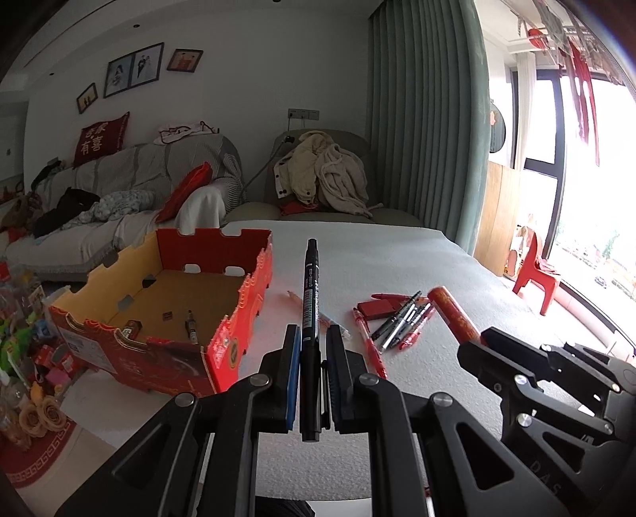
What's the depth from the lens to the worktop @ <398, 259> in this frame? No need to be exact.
552 mm
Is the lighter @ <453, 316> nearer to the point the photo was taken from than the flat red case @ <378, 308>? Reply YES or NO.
YES
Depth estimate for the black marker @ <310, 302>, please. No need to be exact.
138 mm
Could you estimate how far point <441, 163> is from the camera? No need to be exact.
946 mm
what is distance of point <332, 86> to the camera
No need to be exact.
1614 mm
